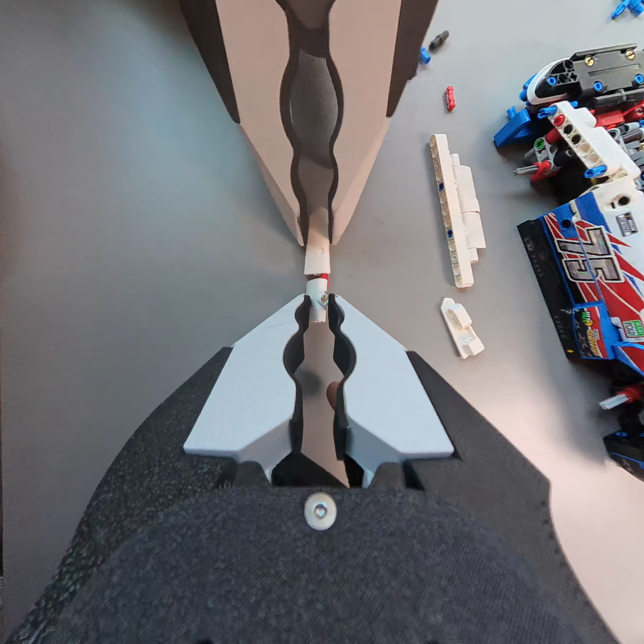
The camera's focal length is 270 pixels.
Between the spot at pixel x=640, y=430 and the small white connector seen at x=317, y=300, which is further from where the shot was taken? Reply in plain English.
Looking at the small white connector seen at x=317, y=300 and the spot at pixel x=640, y=430, the one further back is the spot at pixel x=640, y=430.
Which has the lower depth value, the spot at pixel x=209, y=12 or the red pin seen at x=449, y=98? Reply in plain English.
Of the spot at pixel x=209, y=12 and the red pin seen at x=449, y=98, nearest the camera position is the spot at pixel x=209, y=12.
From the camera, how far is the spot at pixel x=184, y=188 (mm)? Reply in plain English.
The spot at pixel x=184, y=188 is at a depth of 157 millimetres.
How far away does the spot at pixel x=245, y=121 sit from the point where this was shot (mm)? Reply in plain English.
The spot at pixel x=245, y=121 lies at roughly 116 millimetres from the camera.
